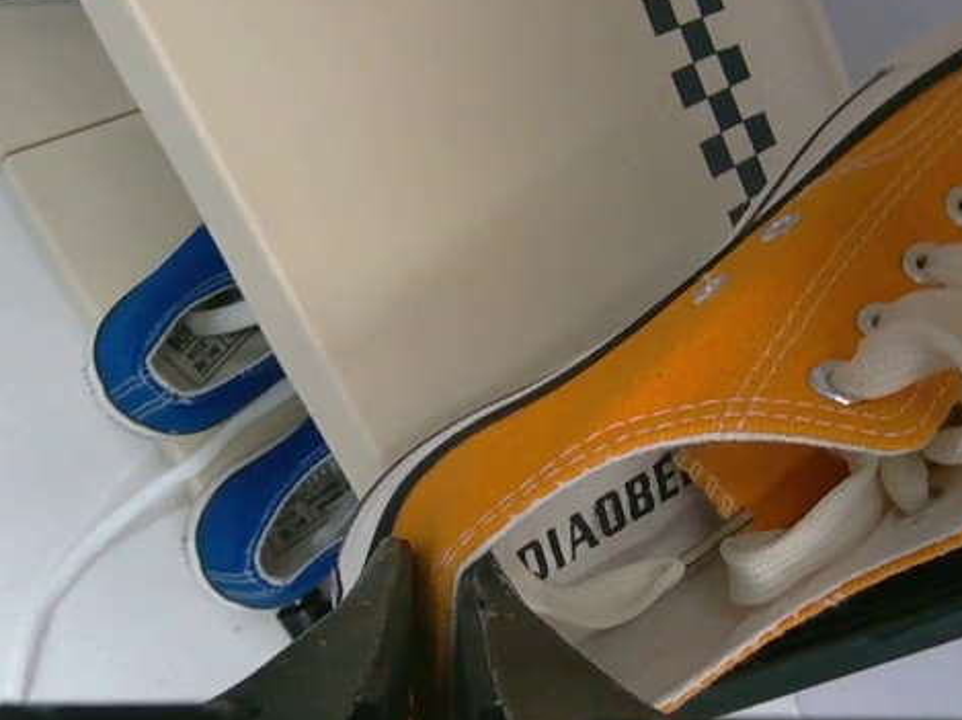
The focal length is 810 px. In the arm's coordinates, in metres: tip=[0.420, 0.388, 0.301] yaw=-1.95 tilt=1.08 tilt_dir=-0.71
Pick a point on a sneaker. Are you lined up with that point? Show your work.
Sneaker: at (181, 355)
Spot straight below the gripper: (134, 536)
Error right in the image ≈ -0.003 m
Error up in the image ≈ 0.070 m
Image right, in the arm's axes = (cos(yaw), sin(yaw)) = (cos(-1.95), sin(-1.95)) = (-0.370, -0.929)
Image up, in the arm's axes = (-sin(yaw), cos(yaw)) = (0.929, -0.370)
Move = error right × image right + error up × image up = -0.003 × (-0.370, -0.929) + 0.070 × (0.929, -0.370) = (0.066, -0.023) m
Target = tip + move = (0.420, 0.388) + (0.066, -0.023) = (0.486, 0.365) m
Length of the move = √(0.066² + (-0.023)²) = 0.070 m
Lined up (within 0.02 m)? 0.070 ≥ 0.02, so no
